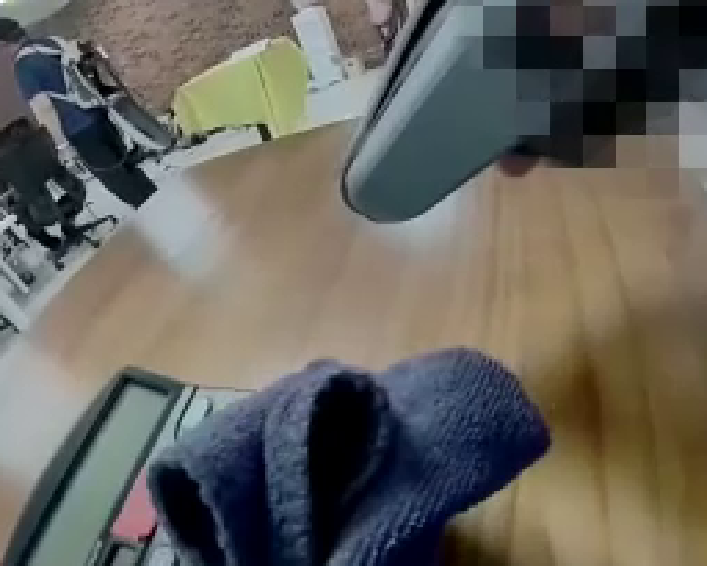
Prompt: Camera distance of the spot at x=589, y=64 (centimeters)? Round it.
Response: 8 centimeters.

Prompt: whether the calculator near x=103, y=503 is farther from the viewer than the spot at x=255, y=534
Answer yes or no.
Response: Yes.

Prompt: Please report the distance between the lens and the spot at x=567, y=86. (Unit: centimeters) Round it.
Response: 9 centimeters.

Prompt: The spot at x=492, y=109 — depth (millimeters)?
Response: 100 millimeters.

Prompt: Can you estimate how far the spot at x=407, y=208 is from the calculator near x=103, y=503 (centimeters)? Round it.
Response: 15 centimeters.

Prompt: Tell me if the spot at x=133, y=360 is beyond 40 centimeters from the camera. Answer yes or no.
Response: No.

